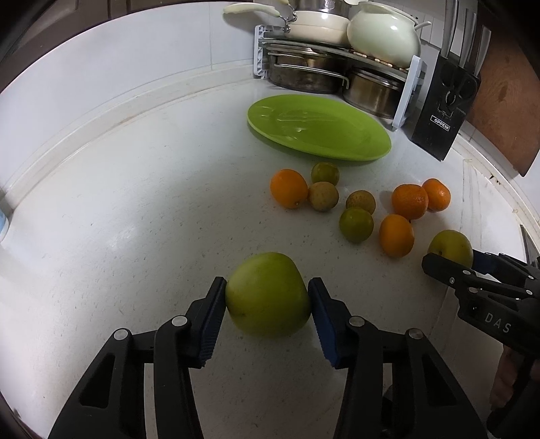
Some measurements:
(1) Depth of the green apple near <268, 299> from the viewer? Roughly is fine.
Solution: 9 cm or so.
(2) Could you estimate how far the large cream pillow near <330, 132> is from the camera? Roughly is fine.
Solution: I don't see any large cream pillow in this image.
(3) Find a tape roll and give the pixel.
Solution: I can't see the tape roll here.
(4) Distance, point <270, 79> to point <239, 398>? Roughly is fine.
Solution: Roughly 60 cm in a straight line.
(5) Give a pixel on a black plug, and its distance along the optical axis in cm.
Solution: I don't see a black plug.
